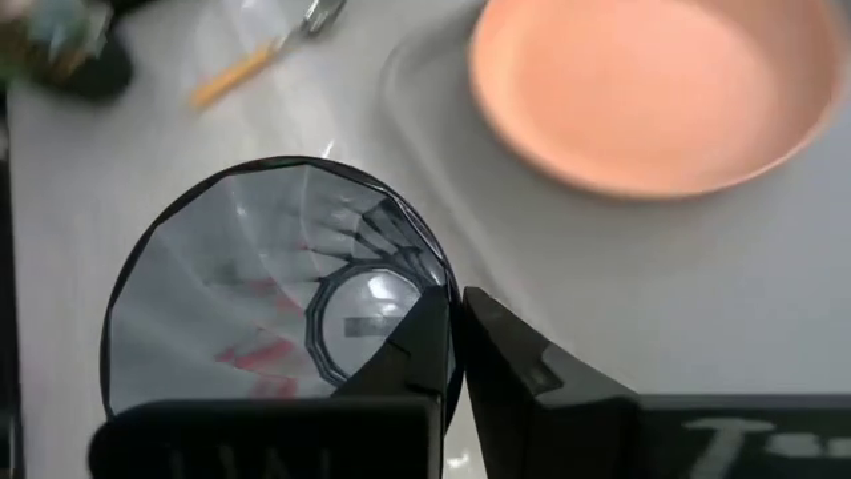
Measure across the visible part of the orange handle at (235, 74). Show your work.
Physical span ≈ 9.9 cm
Edges: (193, 103), (275, 48)
Span in pixels = sqrt((275 - 193)^2 + (103 - 48)^2) = 99 px
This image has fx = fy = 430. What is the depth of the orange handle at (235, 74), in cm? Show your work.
Distance = focal length * physical span / span in pixels = 430 * 9.9 / 99 = 43.0 cm
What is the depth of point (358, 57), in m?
0.409
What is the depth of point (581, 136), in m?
0.324
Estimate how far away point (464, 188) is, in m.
0.335
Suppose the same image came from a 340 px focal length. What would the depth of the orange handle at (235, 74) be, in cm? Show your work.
Distance = focal length * physical span / span in pixels = 340 * 9.9 / 99 = 34.0 cm
